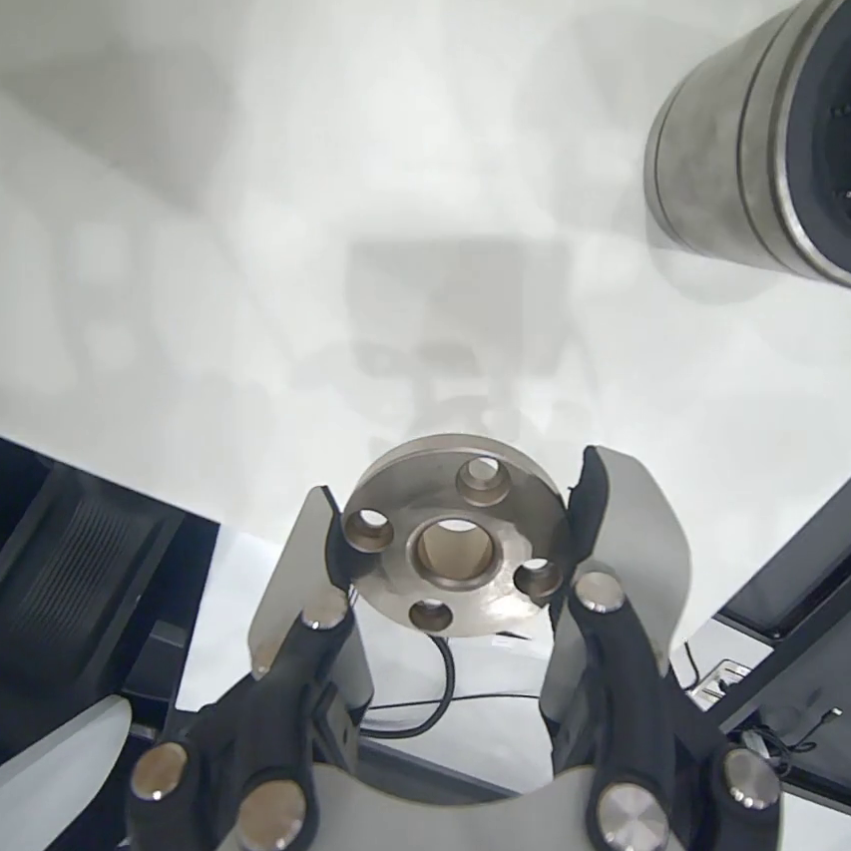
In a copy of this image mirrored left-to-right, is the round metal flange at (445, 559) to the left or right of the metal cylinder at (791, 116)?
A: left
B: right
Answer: B
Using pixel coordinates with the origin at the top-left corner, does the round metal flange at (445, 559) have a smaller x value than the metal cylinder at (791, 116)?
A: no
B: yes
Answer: B
